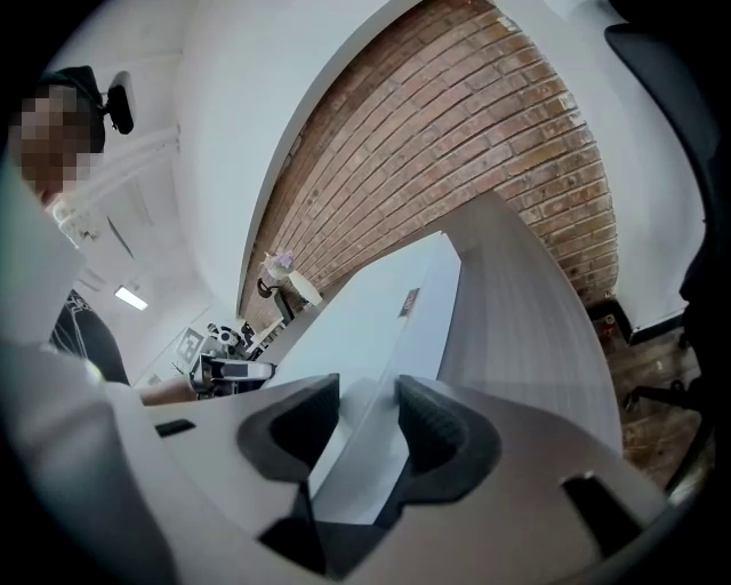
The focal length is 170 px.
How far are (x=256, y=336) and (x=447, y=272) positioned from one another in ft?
7.781

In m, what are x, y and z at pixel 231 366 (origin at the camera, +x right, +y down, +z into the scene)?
(-0.201, 0.108, 0.206)

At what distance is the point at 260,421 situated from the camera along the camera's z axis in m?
0.052

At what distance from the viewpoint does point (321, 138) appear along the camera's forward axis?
60.8cm

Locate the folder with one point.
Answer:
(383, 302)

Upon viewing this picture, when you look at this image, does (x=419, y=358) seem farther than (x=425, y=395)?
Yes

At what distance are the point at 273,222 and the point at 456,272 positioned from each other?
1280 millimetres

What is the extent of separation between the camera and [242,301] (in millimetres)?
2727

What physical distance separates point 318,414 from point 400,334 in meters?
0.081

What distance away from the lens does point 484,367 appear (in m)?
0.117

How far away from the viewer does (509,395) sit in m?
0.087

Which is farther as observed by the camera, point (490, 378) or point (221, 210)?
point (221, 210)

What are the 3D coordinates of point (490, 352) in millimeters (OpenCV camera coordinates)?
(104, 50, 123)

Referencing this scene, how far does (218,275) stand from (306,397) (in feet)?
10.497

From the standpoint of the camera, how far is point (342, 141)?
0.586 metres

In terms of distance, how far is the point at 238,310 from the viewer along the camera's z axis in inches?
122.19

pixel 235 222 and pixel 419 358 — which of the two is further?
pixel 235 222

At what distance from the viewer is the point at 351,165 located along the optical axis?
2.112 ft
